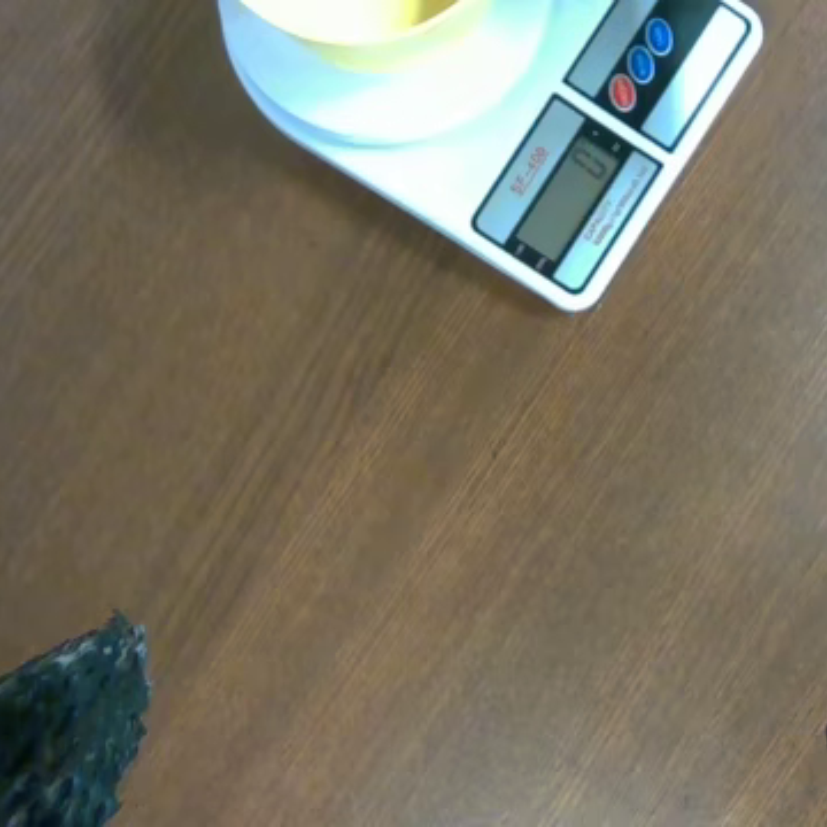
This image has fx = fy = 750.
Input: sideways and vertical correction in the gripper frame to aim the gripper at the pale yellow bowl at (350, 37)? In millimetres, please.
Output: 58 mm left and 77 mm up
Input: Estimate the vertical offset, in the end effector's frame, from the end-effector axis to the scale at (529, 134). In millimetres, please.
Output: 40 mm up
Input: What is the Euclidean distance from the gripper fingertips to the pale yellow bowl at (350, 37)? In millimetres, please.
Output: roughly 266 mm
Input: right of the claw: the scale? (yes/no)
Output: yes
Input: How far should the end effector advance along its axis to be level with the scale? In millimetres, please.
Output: roughly 264 mm
